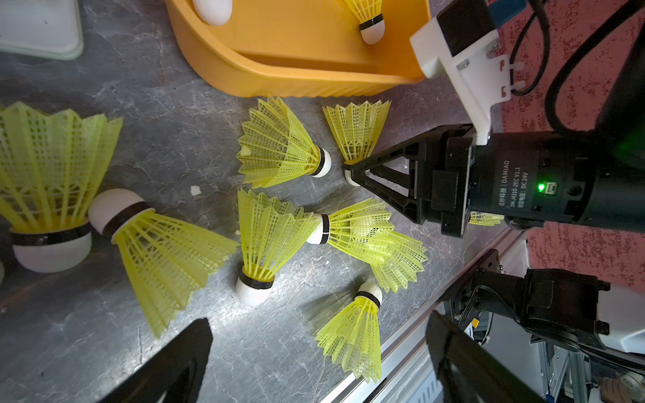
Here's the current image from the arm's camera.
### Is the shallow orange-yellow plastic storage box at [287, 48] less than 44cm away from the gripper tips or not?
yep

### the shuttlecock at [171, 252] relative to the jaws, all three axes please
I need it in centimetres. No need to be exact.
left 8cm; up 1cm; forward 3cm

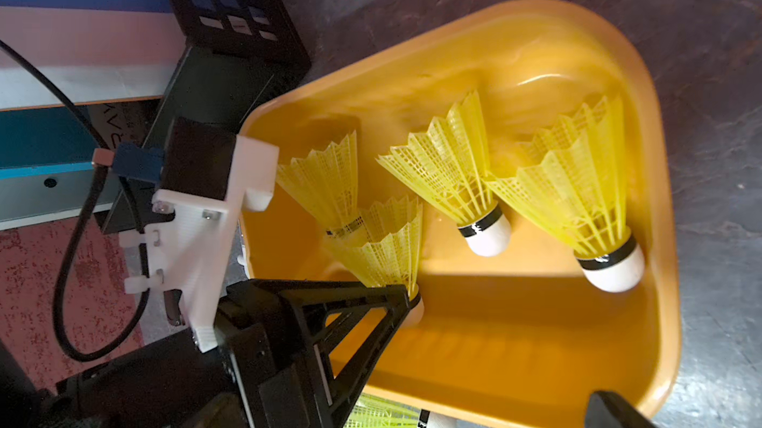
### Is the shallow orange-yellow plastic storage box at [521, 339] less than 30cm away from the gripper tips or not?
yep

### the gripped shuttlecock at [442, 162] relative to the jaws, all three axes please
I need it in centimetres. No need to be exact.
right 1cm; up 3cm; forward 10cm

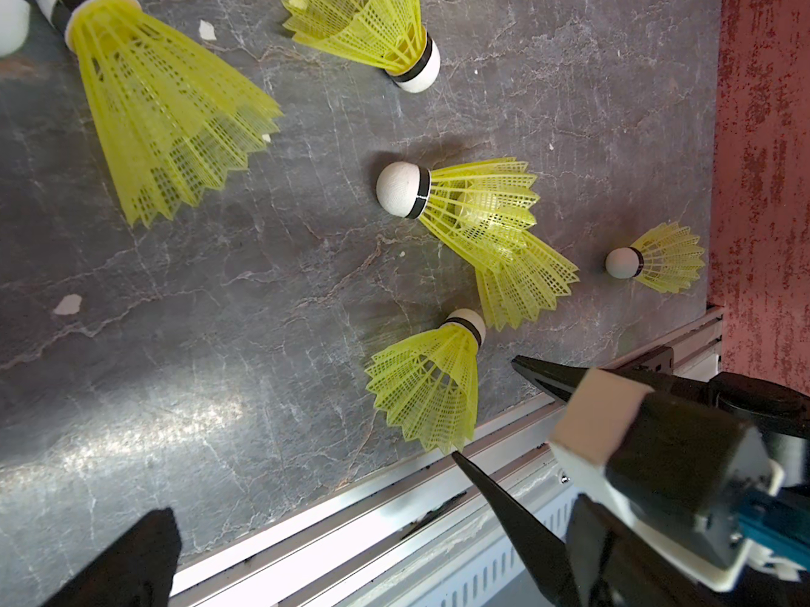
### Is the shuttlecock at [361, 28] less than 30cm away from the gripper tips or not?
yep

